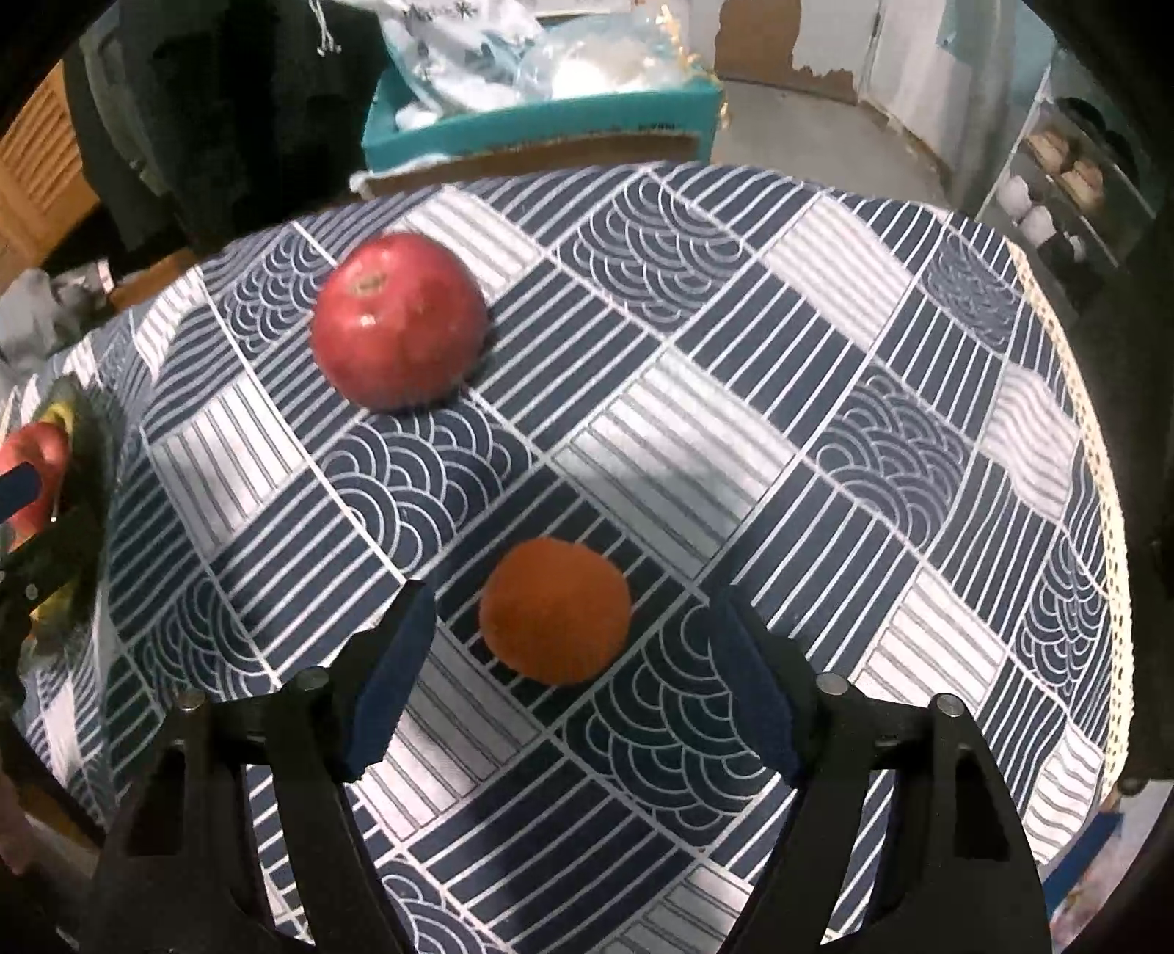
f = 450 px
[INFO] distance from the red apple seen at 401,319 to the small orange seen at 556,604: 10.4 centimetres.
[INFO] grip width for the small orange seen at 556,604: 4.4 centimetres.
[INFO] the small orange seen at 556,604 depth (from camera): 11.9 centimetres.
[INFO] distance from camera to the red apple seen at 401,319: 13.9 centimetres.
